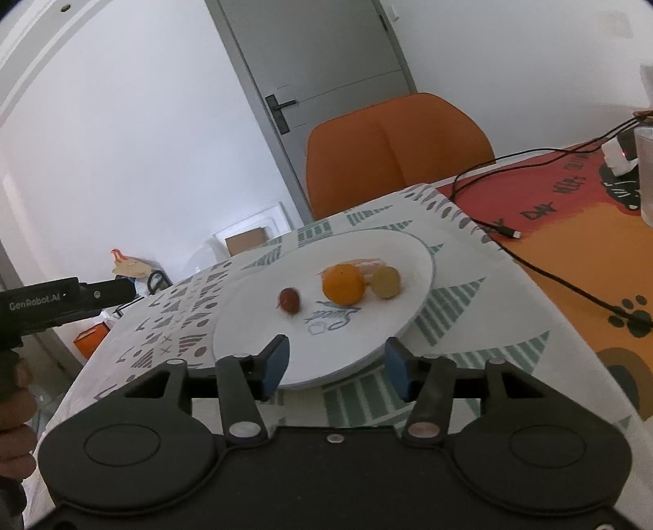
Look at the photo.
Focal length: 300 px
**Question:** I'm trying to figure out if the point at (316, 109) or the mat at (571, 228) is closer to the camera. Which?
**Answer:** the mat at (571, 228)

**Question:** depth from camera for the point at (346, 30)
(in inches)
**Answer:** 50.9 inches

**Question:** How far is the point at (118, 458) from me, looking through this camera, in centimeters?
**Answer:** 3.9 centimeters

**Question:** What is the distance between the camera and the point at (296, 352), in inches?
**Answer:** 10.1 inches

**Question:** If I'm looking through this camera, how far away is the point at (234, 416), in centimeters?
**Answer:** 6.1 centimeters

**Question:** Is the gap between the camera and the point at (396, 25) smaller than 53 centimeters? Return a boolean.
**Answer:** false

